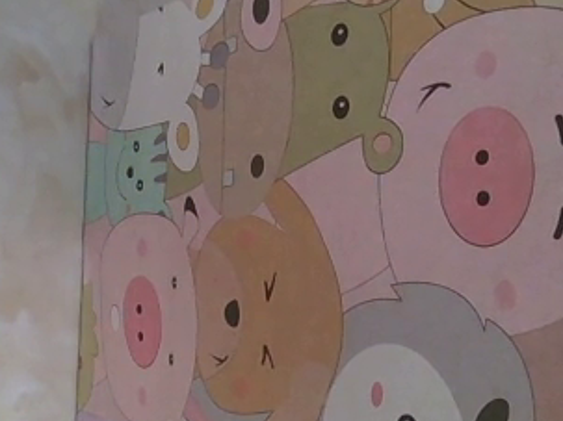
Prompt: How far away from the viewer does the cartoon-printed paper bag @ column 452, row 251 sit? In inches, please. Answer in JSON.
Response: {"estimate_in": 6.0}

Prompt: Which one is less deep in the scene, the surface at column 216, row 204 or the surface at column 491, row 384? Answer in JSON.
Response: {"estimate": "surface at column 491, row 384"}

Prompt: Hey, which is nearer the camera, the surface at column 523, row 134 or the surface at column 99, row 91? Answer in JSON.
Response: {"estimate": "surface at column 523, row 134"}

